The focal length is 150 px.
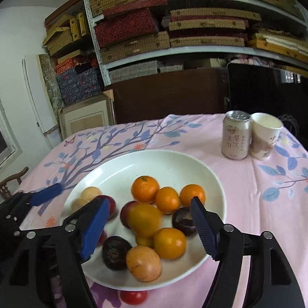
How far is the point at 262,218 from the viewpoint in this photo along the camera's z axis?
15.6cm

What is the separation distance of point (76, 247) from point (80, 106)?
4.425ft

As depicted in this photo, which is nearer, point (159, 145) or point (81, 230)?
point (81, 230)

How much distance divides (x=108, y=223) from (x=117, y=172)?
11.6cm

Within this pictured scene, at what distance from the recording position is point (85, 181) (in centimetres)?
26.4

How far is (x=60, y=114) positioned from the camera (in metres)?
1.218

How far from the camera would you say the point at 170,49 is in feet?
2.714

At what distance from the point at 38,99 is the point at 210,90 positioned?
4.927 ft

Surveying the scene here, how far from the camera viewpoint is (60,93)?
124.8cm

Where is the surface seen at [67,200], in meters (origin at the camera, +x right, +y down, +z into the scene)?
(-0.156, 0.081, 0.219)

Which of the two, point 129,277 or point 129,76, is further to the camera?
point 129,76

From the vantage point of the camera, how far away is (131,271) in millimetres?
110

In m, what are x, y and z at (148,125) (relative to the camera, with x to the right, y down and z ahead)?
(-0.018, -0.094, 0.476)

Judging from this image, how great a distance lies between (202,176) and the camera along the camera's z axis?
22.9cm

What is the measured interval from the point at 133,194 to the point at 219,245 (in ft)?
0.556

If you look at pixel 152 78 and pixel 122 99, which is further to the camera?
pixel 122 99

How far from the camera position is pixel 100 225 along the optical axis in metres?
0.086
